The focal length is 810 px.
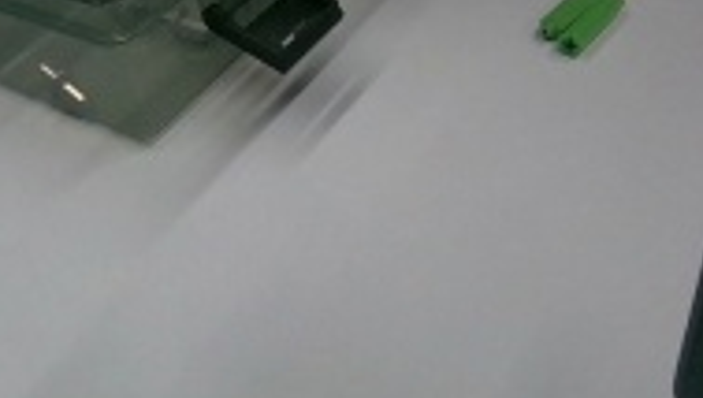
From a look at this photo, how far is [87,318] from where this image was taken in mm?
169

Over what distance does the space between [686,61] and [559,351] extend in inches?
3.83

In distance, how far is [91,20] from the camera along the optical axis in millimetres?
180

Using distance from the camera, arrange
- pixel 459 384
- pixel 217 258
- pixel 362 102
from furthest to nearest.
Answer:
pixel 362 102, pixel 217 258, pixel 459 384

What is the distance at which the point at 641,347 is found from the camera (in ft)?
0.53

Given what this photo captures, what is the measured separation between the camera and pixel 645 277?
0.17m

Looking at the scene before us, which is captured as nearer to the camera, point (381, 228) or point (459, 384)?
point (459, 384)

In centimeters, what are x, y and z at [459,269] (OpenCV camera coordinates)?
(2.2, 1.5, 17.5)

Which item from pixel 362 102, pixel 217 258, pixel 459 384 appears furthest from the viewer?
pixel 362 102

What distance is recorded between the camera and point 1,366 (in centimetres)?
16.1

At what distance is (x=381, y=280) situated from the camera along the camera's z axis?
0.570 ft

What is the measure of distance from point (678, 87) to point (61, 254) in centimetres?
15.5

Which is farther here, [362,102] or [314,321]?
[362,102]

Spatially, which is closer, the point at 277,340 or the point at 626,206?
the point at 277,340

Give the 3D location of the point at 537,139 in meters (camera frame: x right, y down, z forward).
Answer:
(0.043, -0.013, 0.202)

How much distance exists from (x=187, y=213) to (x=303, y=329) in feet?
0.15

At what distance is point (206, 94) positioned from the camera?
0.22 meters

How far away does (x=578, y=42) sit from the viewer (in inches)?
8.66

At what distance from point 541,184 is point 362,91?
0.178 ft

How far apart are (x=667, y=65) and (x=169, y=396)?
0.15 m

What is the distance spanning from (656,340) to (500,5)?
0.12 meters

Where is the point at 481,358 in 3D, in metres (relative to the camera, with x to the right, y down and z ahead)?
(0.025, 0.031, 0.160)

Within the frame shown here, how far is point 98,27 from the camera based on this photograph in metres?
0.18
